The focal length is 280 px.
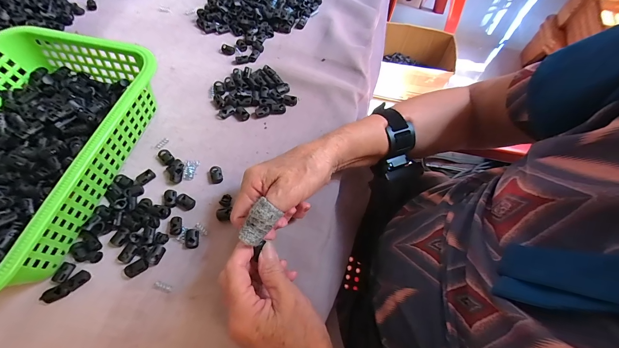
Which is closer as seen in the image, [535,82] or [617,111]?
[617,111]

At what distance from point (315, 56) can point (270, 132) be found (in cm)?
16.5

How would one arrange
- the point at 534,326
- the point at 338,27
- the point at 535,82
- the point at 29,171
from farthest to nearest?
1. the point at 338,27
2. the point at 29,171
3. the point at 535,82
4. the point at 534,326

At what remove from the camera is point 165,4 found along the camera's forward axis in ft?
1.678

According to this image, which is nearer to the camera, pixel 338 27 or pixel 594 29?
pixel 338 27

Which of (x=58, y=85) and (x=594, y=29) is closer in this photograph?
(x=58, y=85)

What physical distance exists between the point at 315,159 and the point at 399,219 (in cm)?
17.3

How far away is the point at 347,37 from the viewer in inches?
18.40

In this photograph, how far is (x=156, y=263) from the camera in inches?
11.44

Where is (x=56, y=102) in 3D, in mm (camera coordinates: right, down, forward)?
(-309, -87, 337)

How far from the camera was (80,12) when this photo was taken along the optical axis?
1.638ft

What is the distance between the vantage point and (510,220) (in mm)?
235

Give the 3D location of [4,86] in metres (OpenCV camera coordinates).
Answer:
(-0.391, -0.112, 0.353)

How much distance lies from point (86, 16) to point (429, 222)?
0.659 meters

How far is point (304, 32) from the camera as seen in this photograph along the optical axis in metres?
0.478

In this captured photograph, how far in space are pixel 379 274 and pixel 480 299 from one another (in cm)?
12.8

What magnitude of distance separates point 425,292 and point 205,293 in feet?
0.734

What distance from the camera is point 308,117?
1.287 feet

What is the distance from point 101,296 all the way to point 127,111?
0.657 feet

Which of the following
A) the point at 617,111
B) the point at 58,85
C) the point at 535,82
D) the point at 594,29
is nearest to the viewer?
the point at 617,111

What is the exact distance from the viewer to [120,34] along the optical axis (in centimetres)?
48.1

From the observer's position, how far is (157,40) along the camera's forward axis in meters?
0.468

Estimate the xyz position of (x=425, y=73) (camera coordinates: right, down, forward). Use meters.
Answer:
(0.430, -0.371, 1.020)
